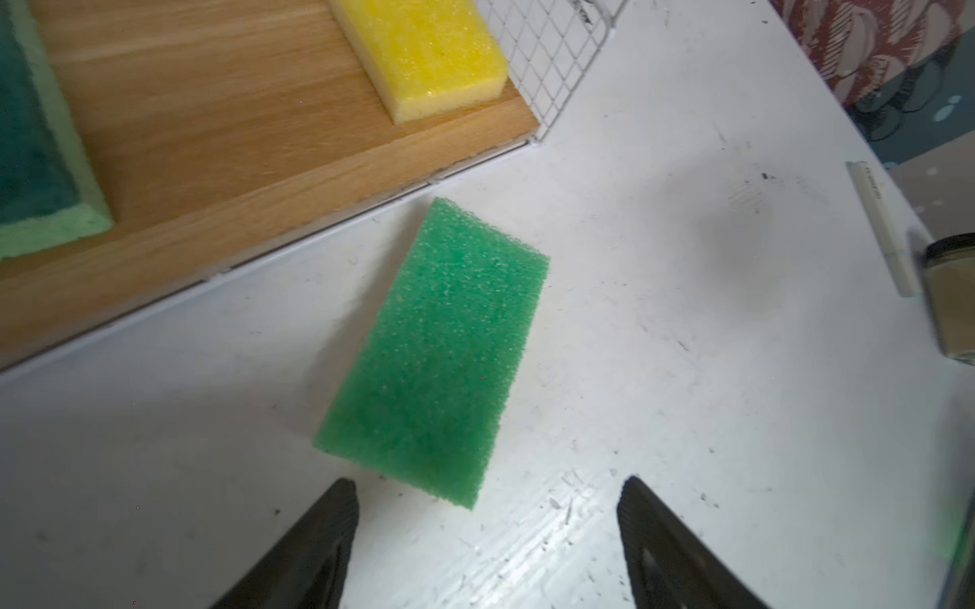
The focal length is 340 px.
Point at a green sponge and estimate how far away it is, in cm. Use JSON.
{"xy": [414, 413], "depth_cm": 14.1}
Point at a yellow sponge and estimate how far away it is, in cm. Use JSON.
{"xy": [428, 52], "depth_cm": 17.2}
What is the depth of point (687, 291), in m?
0.234
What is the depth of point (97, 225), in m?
0.123
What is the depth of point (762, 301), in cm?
25.5
